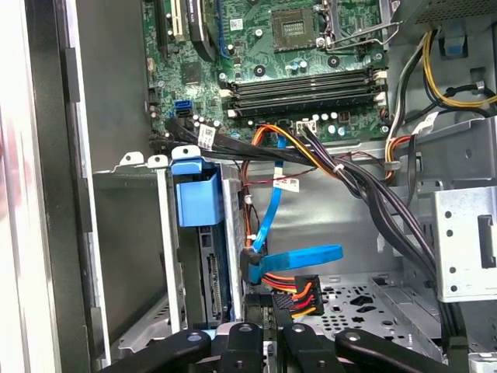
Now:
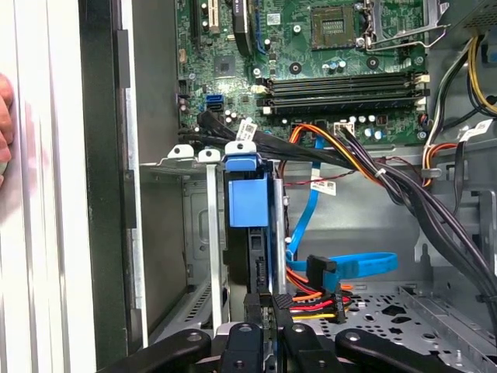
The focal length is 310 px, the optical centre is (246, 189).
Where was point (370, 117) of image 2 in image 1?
[333, 114]
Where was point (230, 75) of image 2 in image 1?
[197, 81]
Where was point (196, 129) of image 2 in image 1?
[167, 134]
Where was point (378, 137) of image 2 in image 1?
[342, 133]
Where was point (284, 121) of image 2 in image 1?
[250, 123]
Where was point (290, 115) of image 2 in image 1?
[256, 116]
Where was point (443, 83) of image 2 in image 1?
[402, 78]
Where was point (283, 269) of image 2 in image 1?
[234, 264]
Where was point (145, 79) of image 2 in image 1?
[107, 91]
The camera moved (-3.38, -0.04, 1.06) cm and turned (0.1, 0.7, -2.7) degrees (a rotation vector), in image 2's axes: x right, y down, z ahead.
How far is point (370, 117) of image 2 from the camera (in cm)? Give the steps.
Same point in image 1: (333, 114)
Lens distortion: small
Without the rotation = (333, 114) rotated by (-0.1, -0.7, 2.7) degrees = (332, 119)
Disparity in x = 332 - 370 = -38 px
Pixels from centre = 332 - 246 = 86 px
Depth = (focal length × move right - pixels from centre × move ahead) / disparity = (310 × (-3.38) - 86 × 1.06) / (-38) = (-1047.8 - 91.16) / (-38) = -1138.96 / (-38) = 30.0 cm
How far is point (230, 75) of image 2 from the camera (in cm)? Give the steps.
Same point in image 1: (197, 81)
Lens distortion: small
Without the rotation = (197, 81) rotated by (-0.1, -0.7, 2.7) degrees = (198, 79)
Disparity in x = 198 - 230 = -32 px
Pixels from centre = 198 - 246 = -48 px
Depth = (focal length × move right - pixels from centre × move ahead) / disparity = (310 × (-3.38) - (-48) × 1.06) / (-32) = (-1047.8 - (-50.88)) / (-32) = -996.92 / (-32) = 31.2 cm
